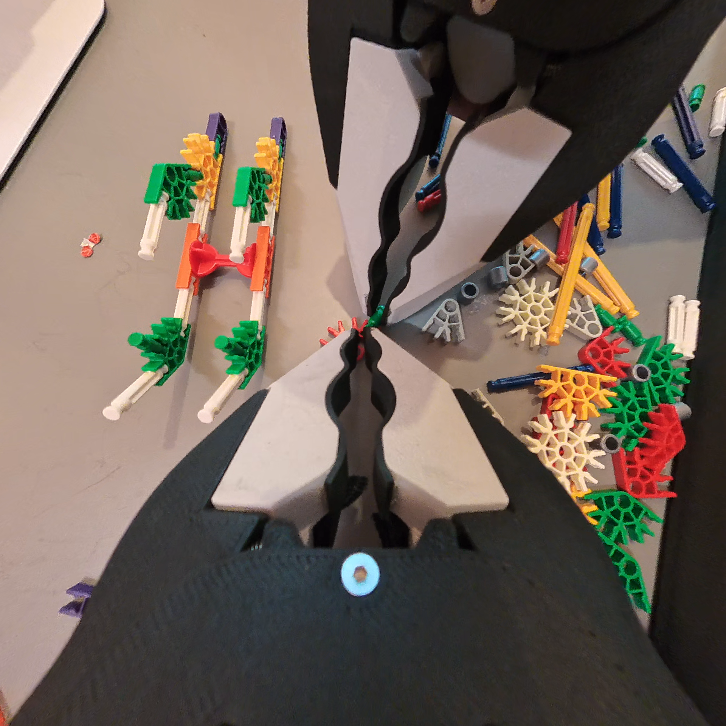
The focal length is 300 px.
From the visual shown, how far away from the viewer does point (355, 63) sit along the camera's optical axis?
85 mm

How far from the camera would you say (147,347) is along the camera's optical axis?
5.06 inches

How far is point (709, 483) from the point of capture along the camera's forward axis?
0.141 metres

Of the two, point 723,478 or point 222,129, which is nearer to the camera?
point 723,478

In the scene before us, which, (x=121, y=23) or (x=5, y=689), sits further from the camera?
(x=121, y=23)

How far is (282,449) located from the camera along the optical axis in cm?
7.5

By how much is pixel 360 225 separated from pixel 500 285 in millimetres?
92

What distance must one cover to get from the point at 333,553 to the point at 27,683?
194mm

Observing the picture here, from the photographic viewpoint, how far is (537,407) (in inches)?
6.28

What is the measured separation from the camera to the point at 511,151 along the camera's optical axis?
3.25 inches

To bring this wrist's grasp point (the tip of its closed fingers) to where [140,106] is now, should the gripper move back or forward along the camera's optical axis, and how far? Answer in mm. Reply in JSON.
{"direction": "forward", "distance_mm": 39}

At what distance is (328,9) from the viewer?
0.080 metres

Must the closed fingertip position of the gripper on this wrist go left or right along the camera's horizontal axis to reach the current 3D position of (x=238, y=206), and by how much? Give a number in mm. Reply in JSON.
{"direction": "left", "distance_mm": 55}

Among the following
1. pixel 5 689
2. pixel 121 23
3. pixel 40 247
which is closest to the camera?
pixel 5 689

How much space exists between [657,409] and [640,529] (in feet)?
0.196

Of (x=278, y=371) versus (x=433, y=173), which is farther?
(x=433, y=173)

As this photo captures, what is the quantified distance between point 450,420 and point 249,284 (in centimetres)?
13.7

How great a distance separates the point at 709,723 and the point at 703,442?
11.0 cm

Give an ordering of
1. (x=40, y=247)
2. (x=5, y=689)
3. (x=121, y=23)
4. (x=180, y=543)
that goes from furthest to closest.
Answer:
(x=121, y=23), (x=40, y=247), (x=5, y=689), (x=180, y=543)

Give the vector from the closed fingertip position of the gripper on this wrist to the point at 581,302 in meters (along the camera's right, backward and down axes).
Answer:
(0.121, -0.017, -0.018)

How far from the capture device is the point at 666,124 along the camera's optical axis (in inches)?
7.66

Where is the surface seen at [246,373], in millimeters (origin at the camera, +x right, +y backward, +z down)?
(-54, -140, 5)

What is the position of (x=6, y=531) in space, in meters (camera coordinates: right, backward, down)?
(-0.168, -0.144, 0.079)

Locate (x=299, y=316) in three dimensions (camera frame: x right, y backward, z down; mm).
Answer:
(-35, -167, -25)

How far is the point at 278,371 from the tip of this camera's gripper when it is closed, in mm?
50

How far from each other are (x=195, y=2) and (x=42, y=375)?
0.262 meters

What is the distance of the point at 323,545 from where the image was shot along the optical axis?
14.4 centimetres
